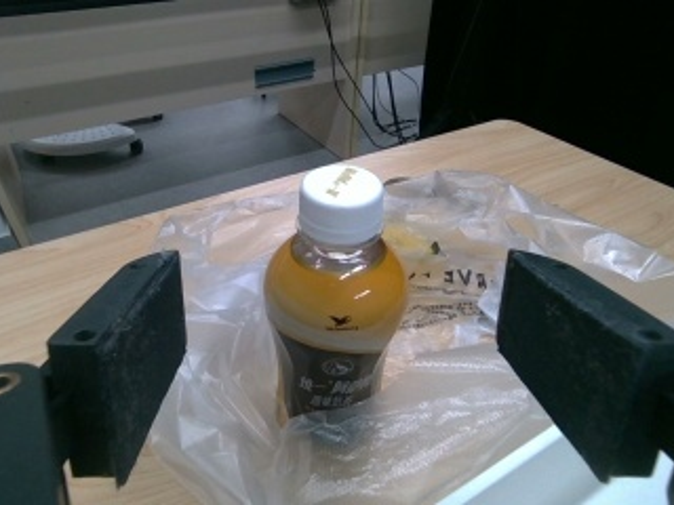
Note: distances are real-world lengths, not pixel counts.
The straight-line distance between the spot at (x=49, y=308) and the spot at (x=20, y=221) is 1.2 m.
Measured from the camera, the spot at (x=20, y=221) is 1.2 m away.
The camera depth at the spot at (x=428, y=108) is 1.6 m.
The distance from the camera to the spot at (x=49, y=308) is 0.3 m.
